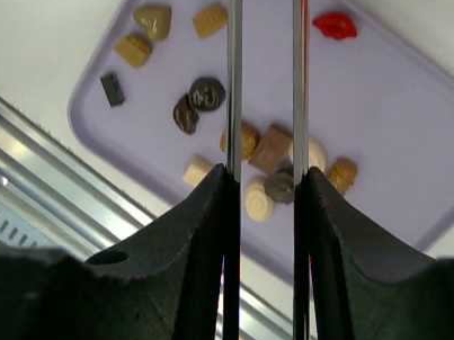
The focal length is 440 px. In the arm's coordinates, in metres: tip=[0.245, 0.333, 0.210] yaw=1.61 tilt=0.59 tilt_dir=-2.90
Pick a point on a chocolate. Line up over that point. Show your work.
Chocolate: pixel (207, 94)
Spot straight below the gripper: (305, 68)
Error right in the picture ≈ -0.073 m
Error up in the picture ≈ -0.020 m
Picture right, in the arm's axes = (cos(yaw), sin(yaw)) = (cos(1.61), sin(1.61)) = (-0.039, 0.999)
Picture up, in the arm's axes = (-sin(yaw), cos(yaw)) = (-0.999, -0.039)
Move = error right · picture right + error up · picture up = -0.073 · (-0.039, 0.999) + (-0.020) · (-0.999, -0.039) = (0.023, -0.072) m
Target = tip + move = (0.245, 0.333) + (0.023, -0.072) = (0.268, 0.261) m
Distance to move = √(0.023² + (-0.072)²) = 0.076 m
Already lined up (within 0.02 m)? 0.076 ≥ 0.02, so no
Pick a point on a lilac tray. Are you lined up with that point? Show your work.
Lilac tray: pixel (429, 148)
Spot straight below the gripper: (305, 68)
Error right in the picture ≈ 0.098 m
Error up in the picture ≈ -0.060 m
Picture right, in the arm's axes = (cos(yaw), sin(yaw)) = (cos(1.61), sin(1.61)) = (-0.039, 0.999)
Picture up, in the arm's axes = (-sin(yaw), cos(yaw)) = (-0.999, -0.039)
Move = error right · picture right + error up · picture up = 0.098 · (-0.039, 0.999) + (-0.060) · (-0.999, -0.039) = (0.056, 0.100) m
Target = tip + move = (0.245, 0.333) + (0.056, 0.100) = (0.301, 0.433) m
Distance to move = √(0.056² + 0.100²) = 0.115 m
Lined up (within 0.02 m)? 0.115 ≥ 0.02, so no
